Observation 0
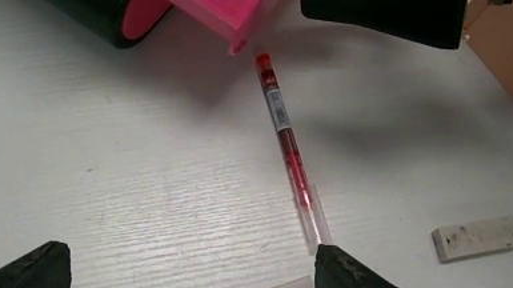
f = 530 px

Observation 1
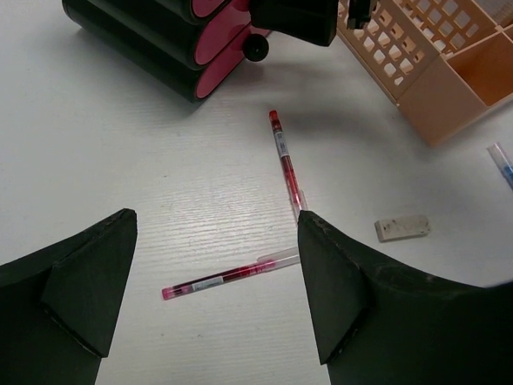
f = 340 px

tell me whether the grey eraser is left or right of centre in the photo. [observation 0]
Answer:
right
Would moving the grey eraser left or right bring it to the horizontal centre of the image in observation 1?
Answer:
left
